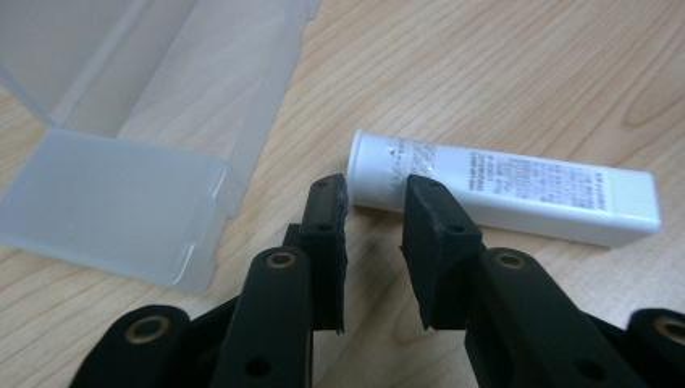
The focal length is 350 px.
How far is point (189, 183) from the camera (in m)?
0.117
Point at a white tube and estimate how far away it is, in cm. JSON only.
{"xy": [554, 198], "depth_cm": 10.6}
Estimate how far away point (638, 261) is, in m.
0.111
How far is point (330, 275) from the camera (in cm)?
7.6
